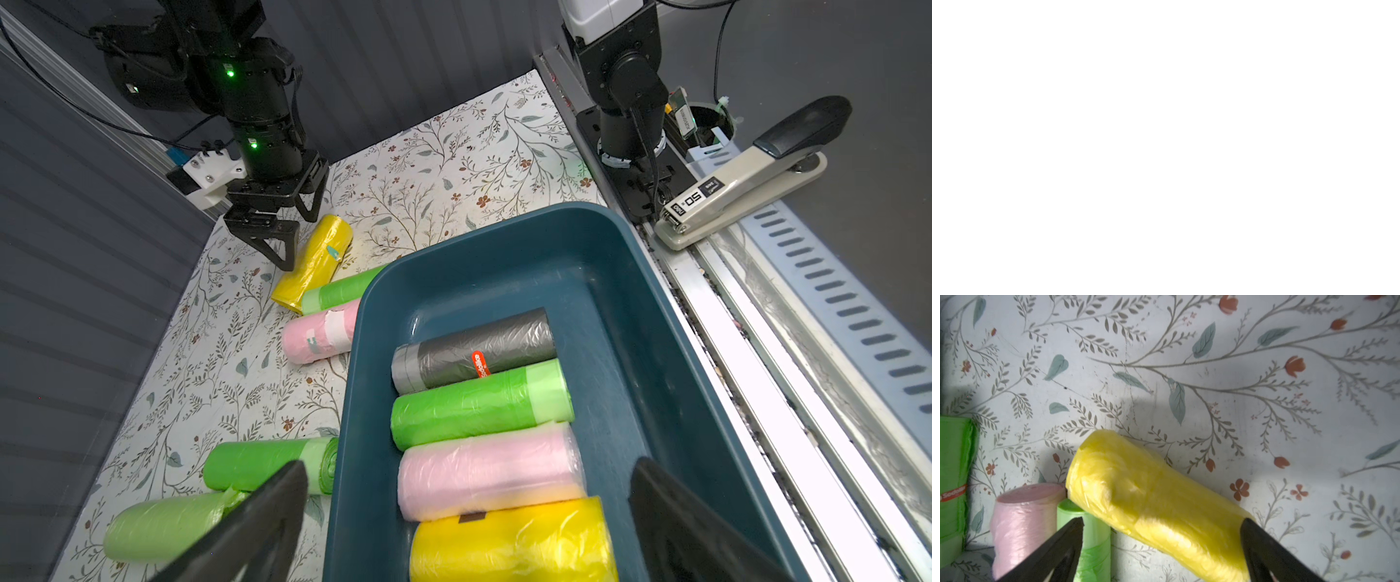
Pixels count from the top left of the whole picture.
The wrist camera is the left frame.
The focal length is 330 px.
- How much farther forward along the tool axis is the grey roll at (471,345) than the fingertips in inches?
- 7 inches
